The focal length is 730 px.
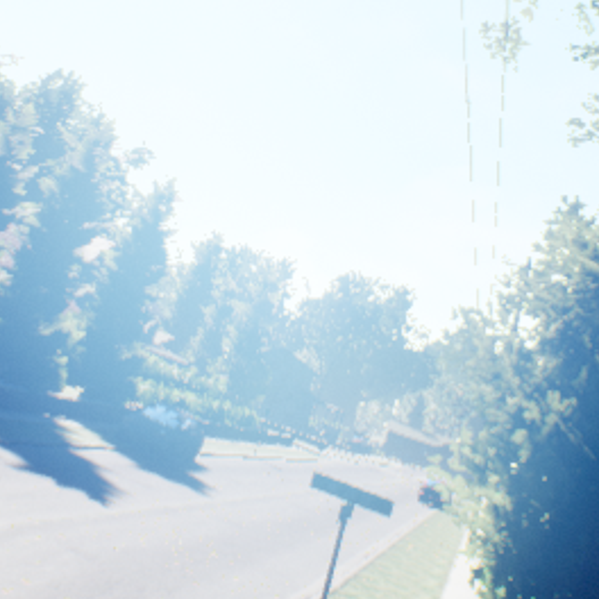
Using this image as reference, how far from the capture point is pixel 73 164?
89.8 feet

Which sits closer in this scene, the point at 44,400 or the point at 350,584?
the point at 350,584

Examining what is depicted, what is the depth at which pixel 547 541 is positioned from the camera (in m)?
7.98

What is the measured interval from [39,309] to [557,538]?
21.5 metres

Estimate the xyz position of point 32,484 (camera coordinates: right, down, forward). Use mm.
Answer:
(-5628, 3652, 16115)

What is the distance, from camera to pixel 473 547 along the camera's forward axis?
8.55 metres

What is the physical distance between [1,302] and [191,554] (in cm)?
1403

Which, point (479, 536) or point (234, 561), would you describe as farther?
point (234, 561)

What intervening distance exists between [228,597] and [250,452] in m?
28.6

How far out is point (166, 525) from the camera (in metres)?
17.0

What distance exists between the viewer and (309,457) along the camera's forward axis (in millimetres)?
55932

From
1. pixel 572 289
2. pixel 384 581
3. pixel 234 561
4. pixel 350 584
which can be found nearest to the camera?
pixel 572 289

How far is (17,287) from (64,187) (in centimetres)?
408

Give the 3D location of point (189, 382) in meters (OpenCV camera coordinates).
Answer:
(-7.20, 4.76, 48.52)

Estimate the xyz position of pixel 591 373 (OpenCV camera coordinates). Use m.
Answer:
(2.88, 0.63, 7.77)

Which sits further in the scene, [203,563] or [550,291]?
[203,563]

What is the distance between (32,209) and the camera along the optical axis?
23781 mm

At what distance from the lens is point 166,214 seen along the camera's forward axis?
33962mm

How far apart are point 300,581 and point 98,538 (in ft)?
15.4

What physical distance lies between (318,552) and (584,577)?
13.7 meters

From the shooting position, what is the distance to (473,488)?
845cm

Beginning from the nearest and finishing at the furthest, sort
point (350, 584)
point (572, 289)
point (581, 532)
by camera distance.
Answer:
1. point (581, 532)
2. point (572, 289)
3. point (350, 584)

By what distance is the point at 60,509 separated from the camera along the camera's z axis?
1492 centimetres
